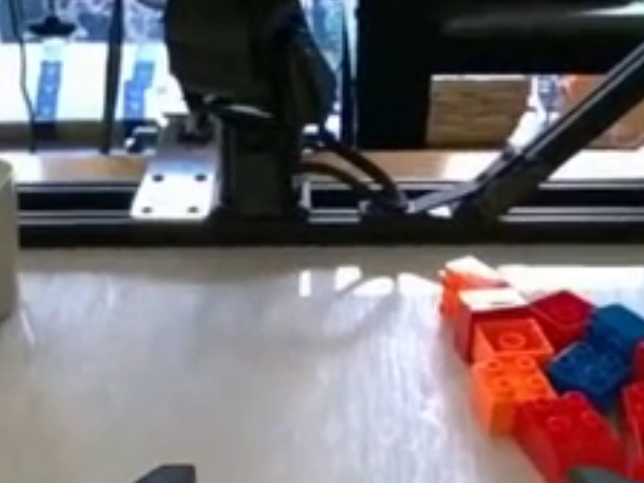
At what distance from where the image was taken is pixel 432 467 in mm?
412

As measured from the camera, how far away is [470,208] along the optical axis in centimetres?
61.1

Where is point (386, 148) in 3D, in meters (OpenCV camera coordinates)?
(0.063, -0.092, 0.971)

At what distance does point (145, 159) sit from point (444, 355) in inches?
12.46

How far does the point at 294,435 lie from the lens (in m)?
0.432

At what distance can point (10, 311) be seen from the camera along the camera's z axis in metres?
0.524

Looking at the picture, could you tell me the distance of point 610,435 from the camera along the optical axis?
1.361 feet

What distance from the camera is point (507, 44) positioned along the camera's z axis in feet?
3.075

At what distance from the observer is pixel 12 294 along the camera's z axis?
523 millimetres

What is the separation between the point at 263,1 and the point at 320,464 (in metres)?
0.272

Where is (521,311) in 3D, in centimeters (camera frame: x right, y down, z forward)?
(10.3, 3.8, 49.1)

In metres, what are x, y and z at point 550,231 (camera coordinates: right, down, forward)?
(0.148, -0.005, 0.622)

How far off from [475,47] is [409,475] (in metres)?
0.613

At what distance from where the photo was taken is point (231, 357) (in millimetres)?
491

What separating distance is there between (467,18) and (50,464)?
66.6 centimetres

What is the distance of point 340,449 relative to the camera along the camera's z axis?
42.1 cm
